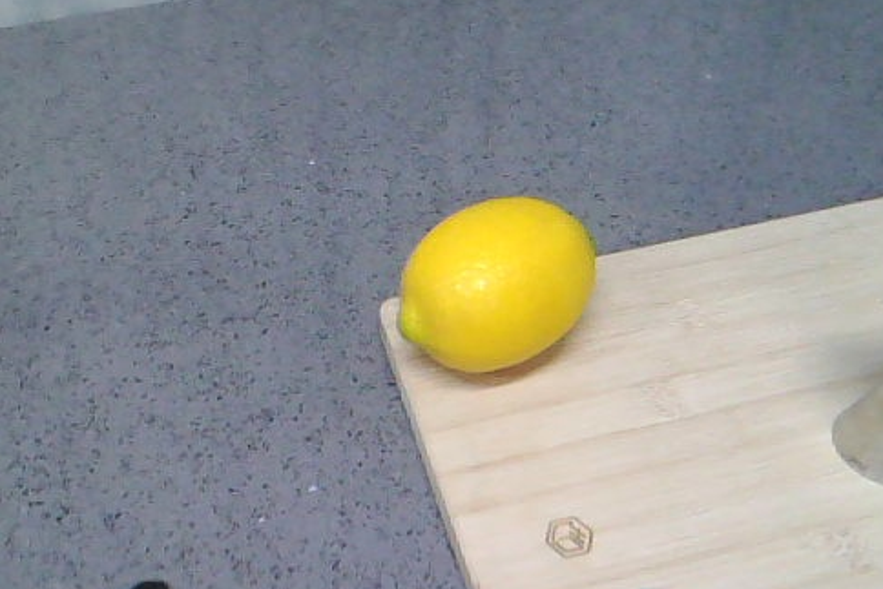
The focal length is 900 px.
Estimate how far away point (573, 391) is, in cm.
37.5
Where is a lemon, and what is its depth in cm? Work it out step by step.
Pixel: (498, 283)
Opposite edges: (401, 277), (590, 291)
Span in the image = √((590 − 401)² + (291 − 277)²) = 190 px
True span ≈ 7.6 cm
Depth = focal length × true span ÷ span in the image = 900 × 7.6 ÷ 190 = 36.0 cm
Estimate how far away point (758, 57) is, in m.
0.557
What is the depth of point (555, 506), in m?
0.340
